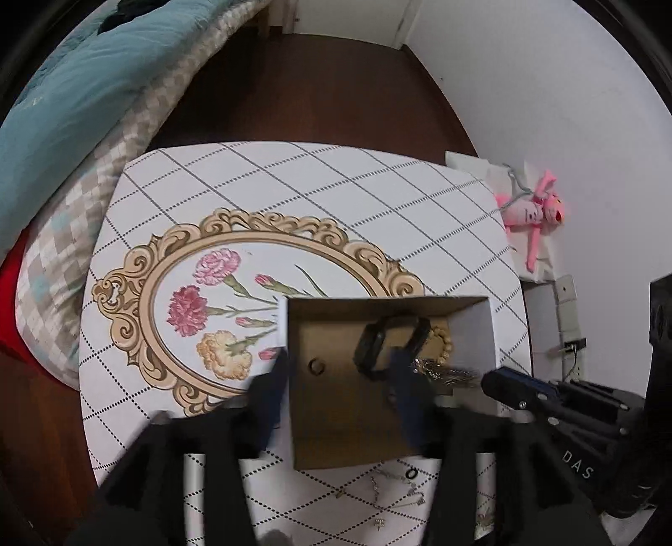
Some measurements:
1. closer to camera: the spot at (232,272) or the spot at (421,115)? Answer in a sentence.
Pretty sure it's the spot at (232,272).
2. What is the depth separation between the spot at (193,228) and the spot at (325,95), the farther of the two? Answer in a sentence.
The spot at (325,95) is 739 mm farther back.
3. How far back is the spot at (534,244) relative to the spot at (415,473), as seen by the camera? Tell me briefly.
by 421 mm
